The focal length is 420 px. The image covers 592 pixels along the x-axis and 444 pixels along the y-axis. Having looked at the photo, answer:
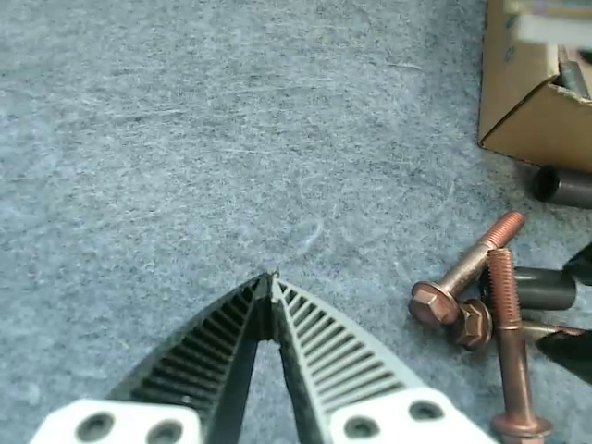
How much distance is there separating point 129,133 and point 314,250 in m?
0.098

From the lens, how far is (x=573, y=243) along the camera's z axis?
0.661 feet

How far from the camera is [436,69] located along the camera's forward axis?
9.09 inches

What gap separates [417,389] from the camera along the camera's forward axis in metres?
0.081

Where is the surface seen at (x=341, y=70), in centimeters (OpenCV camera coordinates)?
(2.4, -8.0, 22.0)

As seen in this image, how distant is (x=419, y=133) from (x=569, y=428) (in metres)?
0.145

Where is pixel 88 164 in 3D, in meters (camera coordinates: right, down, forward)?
(-0.088, -0.025, 0.178)

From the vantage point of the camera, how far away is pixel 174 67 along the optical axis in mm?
204

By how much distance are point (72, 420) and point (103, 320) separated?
0.091 m

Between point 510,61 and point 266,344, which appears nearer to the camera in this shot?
point 266,344

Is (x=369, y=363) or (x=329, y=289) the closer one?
(x=369, y=363)

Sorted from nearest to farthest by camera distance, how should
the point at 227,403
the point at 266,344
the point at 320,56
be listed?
the point at 227,403 < the point at 266,344 < the point at 320,56

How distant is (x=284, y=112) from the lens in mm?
204

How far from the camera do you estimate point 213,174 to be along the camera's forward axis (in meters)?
0.185

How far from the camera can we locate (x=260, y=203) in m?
0.183

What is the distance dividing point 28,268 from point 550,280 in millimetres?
209

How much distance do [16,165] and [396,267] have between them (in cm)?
16.6

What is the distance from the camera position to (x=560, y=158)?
0.207m

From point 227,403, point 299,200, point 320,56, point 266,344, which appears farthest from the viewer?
point 320,56

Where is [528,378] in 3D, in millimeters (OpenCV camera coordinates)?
(89, 60, 159)

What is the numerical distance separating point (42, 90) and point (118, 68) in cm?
3.5

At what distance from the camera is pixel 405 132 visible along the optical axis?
21.1 centimetres

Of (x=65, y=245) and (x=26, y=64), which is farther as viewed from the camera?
(x=26, y=64)
